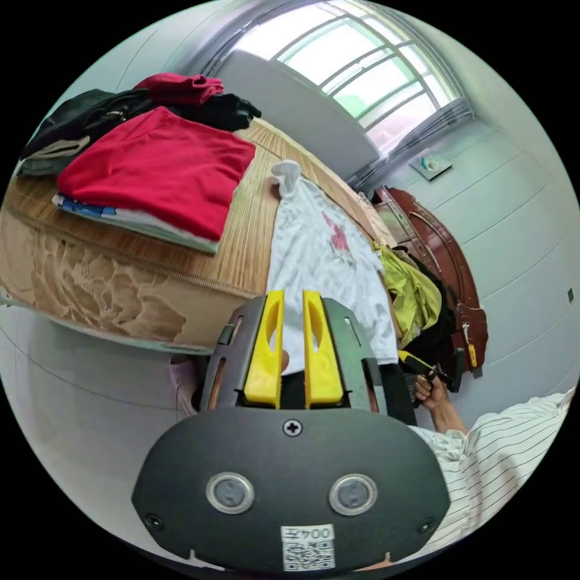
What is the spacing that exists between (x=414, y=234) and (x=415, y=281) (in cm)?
107.7

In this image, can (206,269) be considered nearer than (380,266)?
Yes

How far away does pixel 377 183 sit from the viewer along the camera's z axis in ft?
7.682

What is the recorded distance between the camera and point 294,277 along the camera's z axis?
397mm

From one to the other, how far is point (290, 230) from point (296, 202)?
20.8cm

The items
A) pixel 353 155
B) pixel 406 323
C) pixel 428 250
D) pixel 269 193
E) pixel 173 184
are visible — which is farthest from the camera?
pixel 353 155

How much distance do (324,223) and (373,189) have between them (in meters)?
2.501

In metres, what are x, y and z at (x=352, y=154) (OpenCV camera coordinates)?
(0.942, -2.189, 2.010)

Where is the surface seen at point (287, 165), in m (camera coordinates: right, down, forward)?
(-0.017, -0.489, 0.535)

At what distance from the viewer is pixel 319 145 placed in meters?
1.876

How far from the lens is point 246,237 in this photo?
35.6 cm

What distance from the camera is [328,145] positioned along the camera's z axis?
1.889 m

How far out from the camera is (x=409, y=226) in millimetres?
1634

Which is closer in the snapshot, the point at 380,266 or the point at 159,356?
the point at 159,356

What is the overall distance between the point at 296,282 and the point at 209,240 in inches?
8.38

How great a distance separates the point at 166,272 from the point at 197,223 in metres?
0.089

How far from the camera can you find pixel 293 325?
342mm

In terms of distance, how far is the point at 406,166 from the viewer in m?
1.951

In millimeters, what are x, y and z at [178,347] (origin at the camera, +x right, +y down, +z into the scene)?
(-271, 123, 344)

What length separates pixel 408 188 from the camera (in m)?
1.929

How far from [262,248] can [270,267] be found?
57 millimetres

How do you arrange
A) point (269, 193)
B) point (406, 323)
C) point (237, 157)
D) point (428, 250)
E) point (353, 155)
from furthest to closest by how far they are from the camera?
point (353, 155), point (428, 250), point (406, 323), point (269, 193), point (237, 157)
